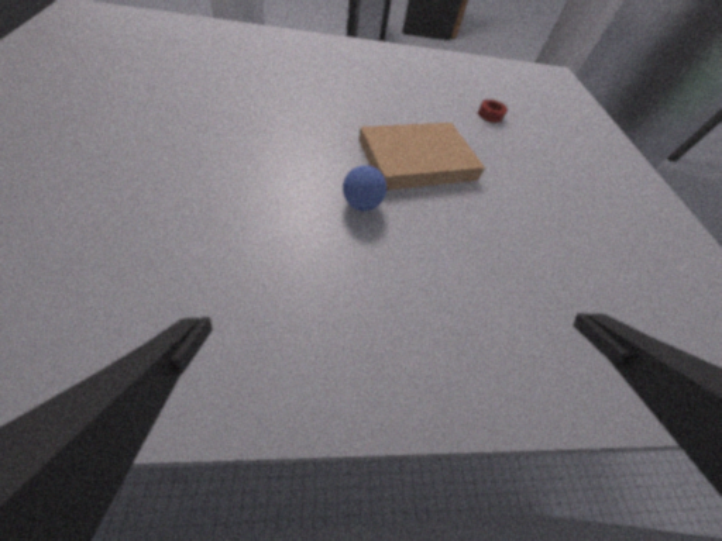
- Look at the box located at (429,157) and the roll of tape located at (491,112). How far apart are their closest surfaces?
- 0.11 meters.
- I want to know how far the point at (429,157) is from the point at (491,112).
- 0.22 meters.
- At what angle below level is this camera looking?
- 55 degrees.
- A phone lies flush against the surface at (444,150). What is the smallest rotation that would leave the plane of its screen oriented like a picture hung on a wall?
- 90 degrees.
